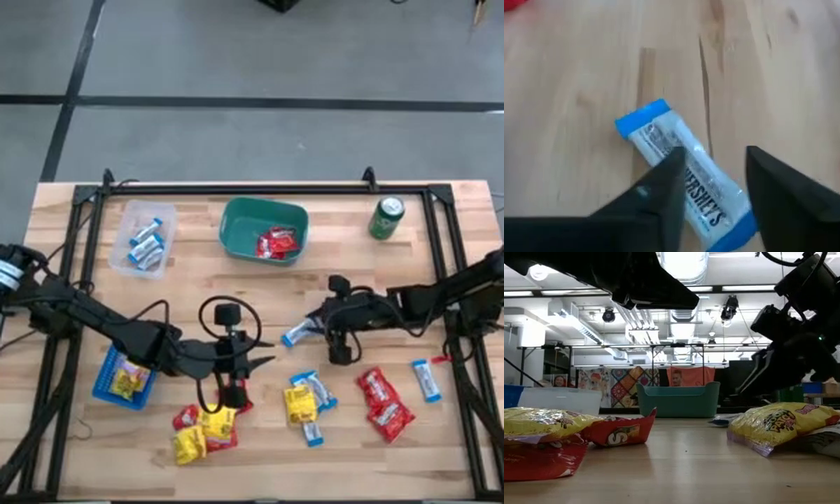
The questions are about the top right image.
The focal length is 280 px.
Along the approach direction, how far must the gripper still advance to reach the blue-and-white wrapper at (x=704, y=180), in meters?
Still 0.006 meters.
